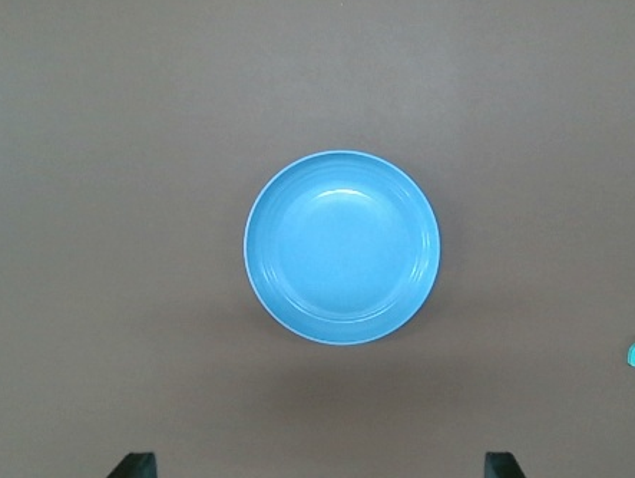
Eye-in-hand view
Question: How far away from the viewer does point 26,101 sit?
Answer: Looks like 23.4 in.

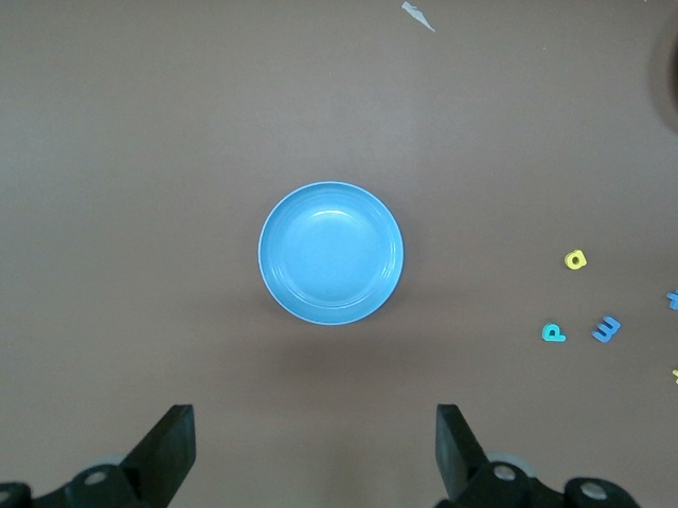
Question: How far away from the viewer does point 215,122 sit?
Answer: Looks like 22.0 in.

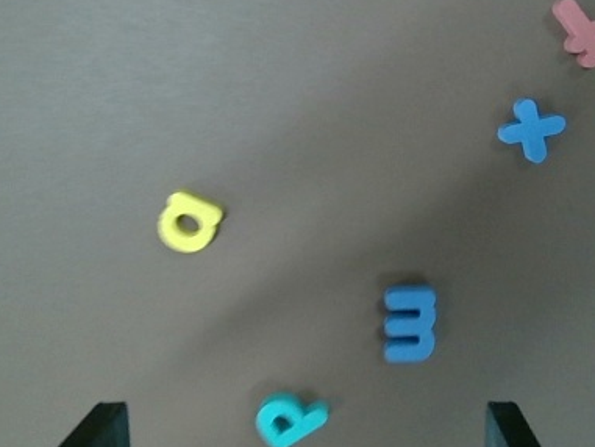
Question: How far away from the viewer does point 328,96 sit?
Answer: Looks like 10.7 in.

